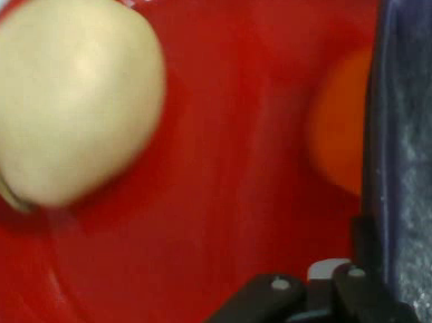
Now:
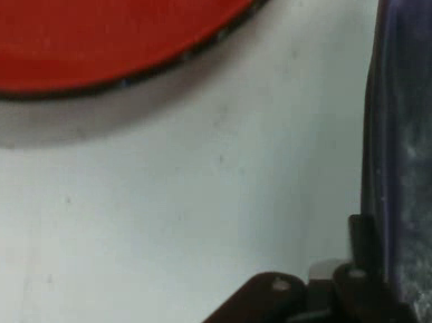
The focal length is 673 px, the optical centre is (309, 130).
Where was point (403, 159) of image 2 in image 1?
moved
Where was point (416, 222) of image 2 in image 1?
moved
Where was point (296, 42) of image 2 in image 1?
out of view
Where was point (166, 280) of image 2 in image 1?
out of view
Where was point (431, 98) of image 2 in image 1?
moved
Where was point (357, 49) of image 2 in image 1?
out of view
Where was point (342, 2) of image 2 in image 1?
out of view
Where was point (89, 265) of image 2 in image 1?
out of view
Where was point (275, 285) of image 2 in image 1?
on the gripper
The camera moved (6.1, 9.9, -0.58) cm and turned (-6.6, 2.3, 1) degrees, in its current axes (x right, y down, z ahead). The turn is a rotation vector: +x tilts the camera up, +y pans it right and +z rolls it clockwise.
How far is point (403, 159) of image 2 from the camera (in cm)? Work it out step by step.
Match in image 1: it moved, so can't triangulate
Depth by eye ~ 16.7 cm
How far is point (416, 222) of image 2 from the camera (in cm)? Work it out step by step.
Match in image 1: it moved, so can't triangulate
Depth by eye ~ 16.0 cm
